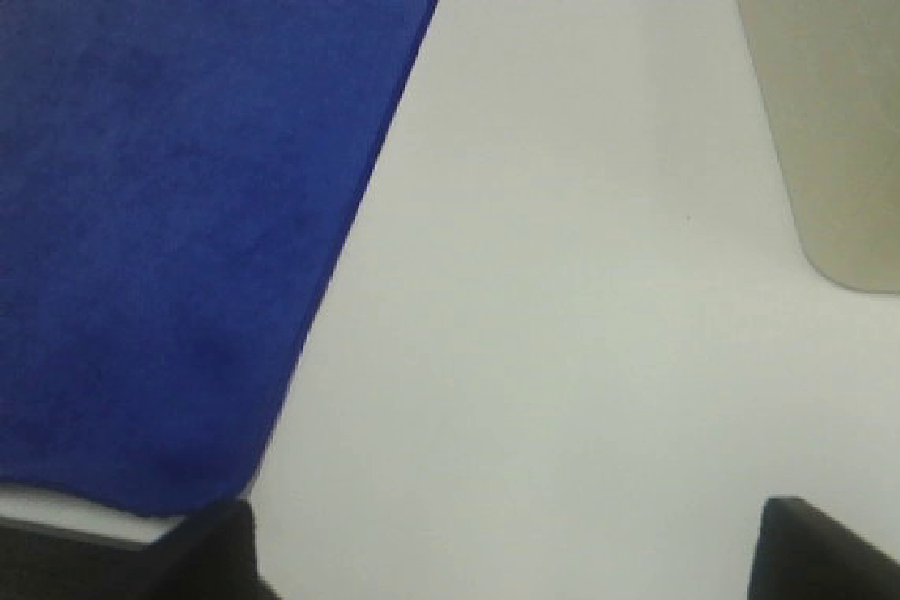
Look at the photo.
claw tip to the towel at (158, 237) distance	37.0 centimeters
